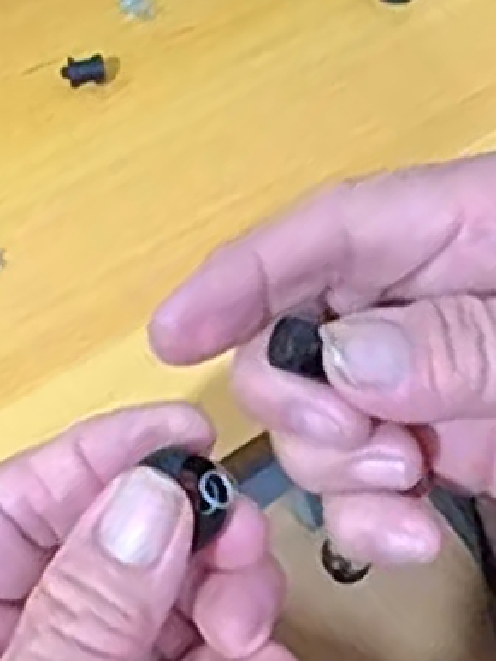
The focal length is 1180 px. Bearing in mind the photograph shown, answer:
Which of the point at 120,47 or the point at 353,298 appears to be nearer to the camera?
the point at 353,298

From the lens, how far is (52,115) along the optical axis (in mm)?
375

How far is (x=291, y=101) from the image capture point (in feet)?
1.254

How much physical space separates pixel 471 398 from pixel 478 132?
0.610 feet

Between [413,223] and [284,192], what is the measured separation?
0.150 m

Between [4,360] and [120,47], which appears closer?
[4,360]

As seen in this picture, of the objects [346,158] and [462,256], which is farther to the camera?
[346,158]

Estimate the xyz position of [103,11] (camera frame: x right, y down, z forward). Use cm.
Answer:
(-5.0, -11.0, 39.8)

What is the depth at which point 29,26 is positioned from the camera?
394 mm

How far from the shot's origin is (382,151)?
0.371 metres

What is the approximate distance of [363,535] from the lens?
0.221 meters

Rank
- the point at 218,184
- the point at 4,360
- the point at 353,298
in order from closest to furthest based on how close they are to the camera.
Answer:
the point at 353,298 → the point at 4,360 → the point at 218,184

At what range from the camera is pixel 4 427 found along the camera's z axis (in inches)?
12.24

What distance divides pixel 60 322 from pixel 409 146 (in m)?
0.125

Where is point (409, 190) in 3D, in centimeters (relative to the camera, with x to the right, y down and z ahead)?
(3.0, -2.6, 21.6)

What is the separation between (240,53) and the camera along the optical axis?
1.292 ft

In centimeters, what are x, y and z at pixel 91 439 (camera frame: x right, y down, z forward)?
(-2.8, 1.9, 21.2)

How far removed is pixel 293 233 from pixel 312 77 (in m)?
0.191

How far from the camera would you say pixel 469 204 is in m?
0.215

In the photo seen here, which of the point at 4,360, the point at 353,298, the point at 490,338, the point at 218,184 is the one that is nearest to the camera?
the point at 490,338

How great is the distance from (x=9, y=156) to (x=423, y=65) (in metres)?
0.141

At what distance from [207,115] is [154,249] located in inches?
2.29

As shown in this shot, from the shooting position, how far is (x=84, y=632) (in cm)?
18.4
